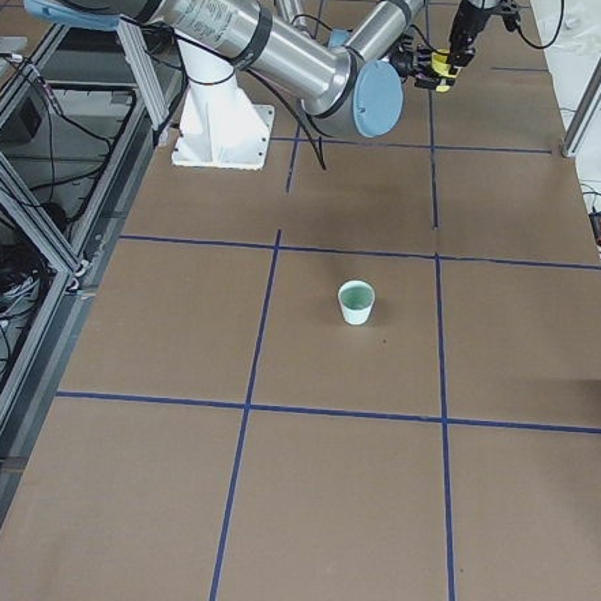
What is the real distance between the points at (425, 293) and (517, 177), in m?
0.478
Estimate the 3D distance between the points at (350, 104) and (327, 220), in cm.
54.2
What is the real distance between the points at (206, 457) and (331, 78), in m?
0.725
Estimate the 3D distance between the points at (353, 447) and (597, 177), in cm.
113.2
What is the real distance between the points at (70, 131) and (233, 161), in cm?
162.9
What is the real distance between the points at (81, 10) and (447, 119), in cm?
111.8
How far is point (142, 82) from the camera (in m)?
1.320
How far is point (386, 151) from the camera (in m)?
1.455
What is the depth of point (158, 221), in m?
1.302
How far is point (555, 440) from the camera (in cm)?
98.4
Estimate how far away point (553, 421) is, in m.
1.008
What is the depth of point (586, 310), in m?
1.154
